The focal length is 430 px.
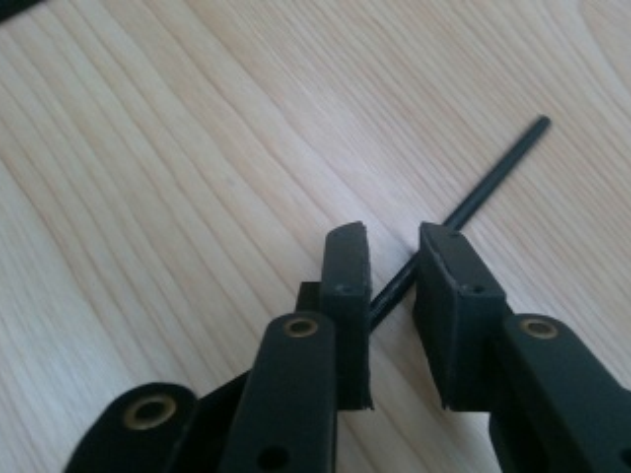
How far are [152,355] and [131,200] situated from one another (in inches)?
1.76

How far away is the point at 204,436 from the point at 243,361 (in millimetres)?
48

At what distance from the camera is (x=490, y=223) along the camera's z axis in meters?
0.11

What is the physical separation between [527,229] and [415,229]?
0.03 metres

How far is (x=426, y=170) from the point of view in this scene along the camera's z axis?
120 mm

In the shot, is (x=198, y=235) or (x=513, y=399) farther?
(x=198, y=235)

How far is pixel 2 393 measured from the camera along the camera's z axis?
0.372ft

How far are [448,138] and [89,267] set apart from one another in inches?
4.20

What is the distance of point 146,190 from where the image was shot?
127mm

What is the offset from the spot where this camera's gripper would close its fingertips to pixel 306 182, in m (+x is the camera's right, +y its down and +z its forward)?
(-0.021, -0.022, 0.012)

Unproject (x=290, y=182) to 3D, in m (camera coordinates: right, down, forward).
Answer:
(-0.007, -0.015, 0.124)

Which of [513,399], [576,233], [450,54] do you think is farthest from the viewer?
[450,54]

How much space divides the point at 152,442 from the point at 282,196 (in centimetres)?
7.9

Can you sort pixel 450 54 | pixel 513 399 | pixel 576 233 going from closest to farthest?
pixel 513 399 → pixel 576 233 → pixel 450 54

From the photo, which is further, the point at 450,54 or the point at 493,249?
the point at 450,54

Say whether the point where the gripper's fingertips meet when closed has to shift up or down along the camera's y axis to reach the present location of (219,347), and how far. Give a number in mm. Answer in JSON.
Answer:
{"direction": "down", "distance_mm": 22}

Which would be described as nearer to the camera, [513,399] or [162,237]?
[513,399]

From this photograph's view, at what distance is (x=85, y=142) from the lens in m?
0.13

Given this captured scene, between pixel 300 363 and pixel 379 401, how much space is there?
5.1 centimetres

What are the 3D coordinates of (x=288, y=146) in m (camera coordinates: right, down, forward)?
(-0.008, -0.026, 0.127)

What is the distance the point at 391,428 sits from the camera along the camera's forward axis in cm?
10.0

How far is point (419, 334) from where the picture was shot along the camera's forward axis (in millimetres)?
105

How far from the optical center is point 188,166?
0.13 meters

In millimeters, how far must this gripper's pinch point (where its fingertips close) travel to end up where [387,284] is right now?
6

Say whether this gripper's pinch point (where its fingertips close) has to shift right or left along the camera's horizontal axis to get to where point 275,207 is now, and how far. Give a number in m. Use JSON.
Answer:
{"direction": "left", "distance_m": 0.030}

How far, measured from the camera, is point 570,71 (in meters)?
0.13

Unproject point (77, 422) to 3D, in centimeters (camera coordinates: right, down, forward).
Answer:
(-5.7, 4.5, 10.9)
